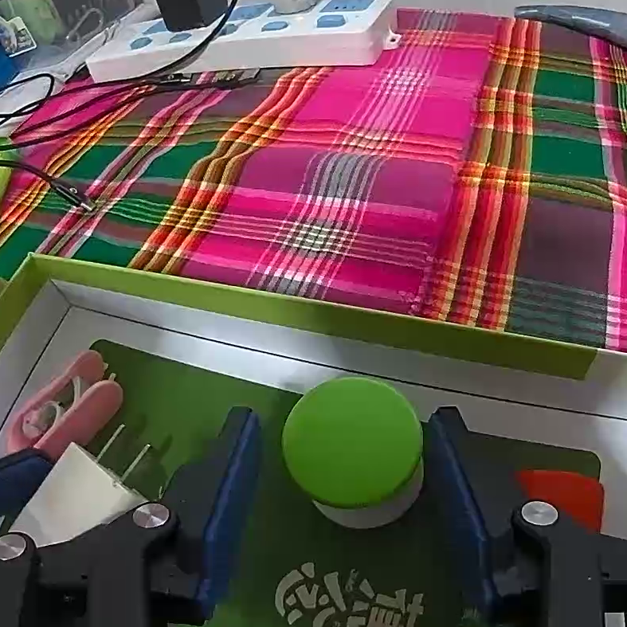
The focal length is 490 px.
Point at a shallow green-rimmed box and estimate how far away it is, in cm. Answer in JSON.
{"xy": [264, 306], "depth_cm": 14.0}
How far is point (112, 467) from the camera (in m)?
0.147
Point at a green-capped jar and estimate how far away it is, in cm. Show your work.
Location: (353, 453)
Endpoints: (281, 452), (423, 452)
Span in the image = 423 - 281 = 142 px
Real span ≈ 3.3 cm
Distance = focal length × real span / span in the image = 490 × 3.3 / 142 = 11.4 cm
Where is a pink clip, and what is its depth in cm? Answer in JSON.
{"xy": [64, 409], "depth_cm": 14.9}
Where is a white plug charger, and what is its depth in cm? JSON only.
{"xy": [80, 493], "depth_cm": 12.2}
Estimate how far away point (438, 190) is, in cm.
19.6
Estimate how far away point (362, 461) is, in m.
0.108
